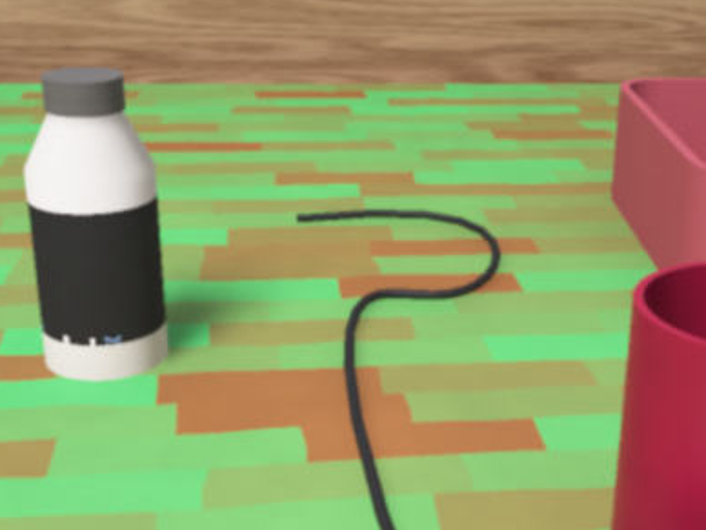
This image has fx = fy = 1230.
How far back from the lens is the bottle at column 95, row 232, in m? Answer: approx. 0.482m
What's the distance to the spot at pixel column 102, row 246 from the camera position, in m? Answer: approx. 0.485m
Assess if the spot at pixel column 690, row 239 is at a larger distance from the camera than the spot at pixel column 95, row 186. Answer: yes
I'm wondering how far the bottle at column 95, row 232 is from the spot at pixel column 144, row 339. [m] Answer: approx. 0.051m
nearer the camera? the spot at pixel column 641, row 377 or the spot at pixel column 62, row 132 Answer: the spot at pixel column 641, row 377
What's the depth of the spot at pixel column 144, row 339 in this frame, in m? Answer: approx. 0.506m
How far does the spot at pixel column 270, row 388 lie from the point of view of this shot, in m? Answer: approx. 0.495m
